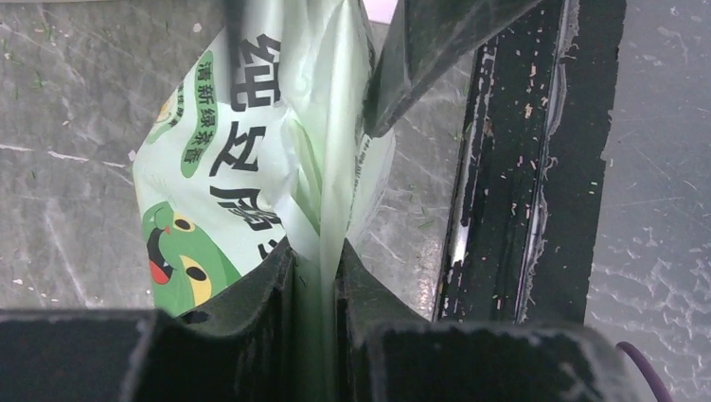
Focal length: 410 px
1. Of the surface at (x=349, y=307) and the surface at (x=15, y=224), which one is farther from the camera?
The more distant is the surface at (x=15, y=224).
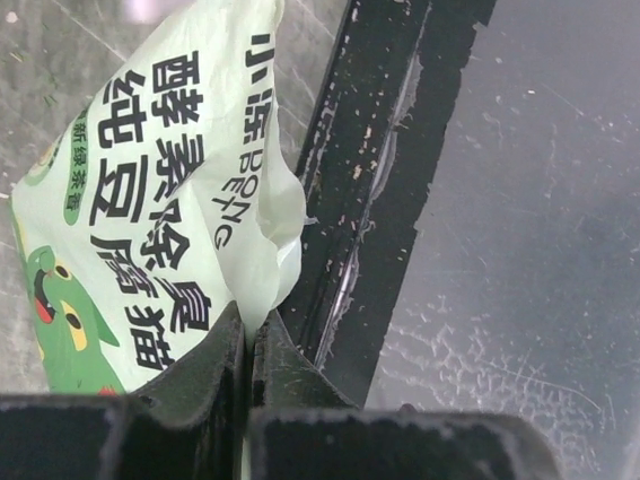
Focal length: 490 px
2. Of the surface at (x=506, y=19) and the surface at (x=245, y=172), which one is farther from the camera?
The more distant is the surface at (x=506, y=19).
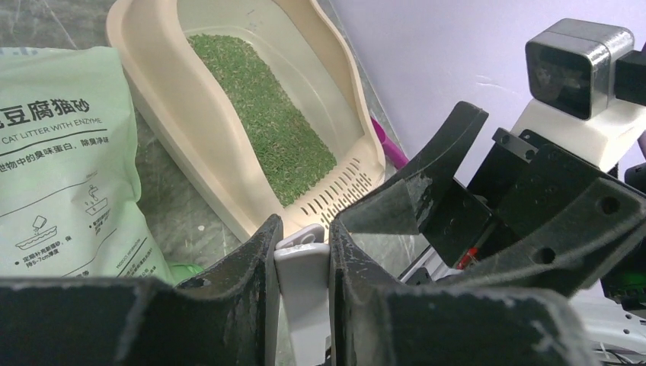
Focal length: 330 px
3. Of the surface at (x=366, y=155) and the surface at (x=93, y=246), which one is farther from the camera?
The more distant is the surface at (x=366, y=155).
